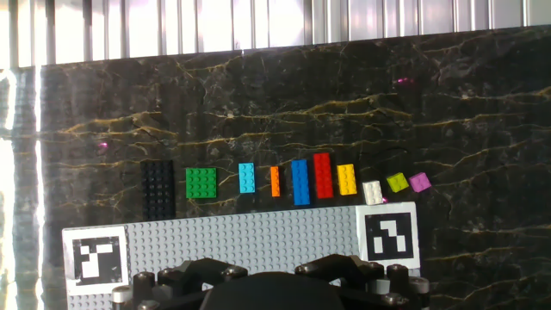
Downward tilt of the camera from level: 89°
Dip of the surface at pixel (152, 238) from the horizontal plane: 0°
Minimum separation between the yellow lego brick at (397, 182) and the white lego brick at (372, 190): 1 centimeter
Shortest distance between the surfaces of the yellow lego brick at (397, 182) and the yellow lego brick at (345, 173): 4 centimeters
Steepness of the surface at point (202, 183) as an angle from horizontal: 1°
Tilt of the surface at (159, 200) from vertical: 89°
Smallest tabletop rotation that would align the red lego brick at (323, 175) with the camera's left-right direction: 86°
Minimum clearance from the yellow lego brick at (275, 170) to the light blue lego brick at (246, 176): 2 centimeters
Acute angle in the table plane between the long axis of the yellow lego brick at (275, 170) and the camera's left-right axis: 90°
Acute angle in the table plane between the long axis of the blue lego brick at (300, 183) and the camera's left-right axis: 87°
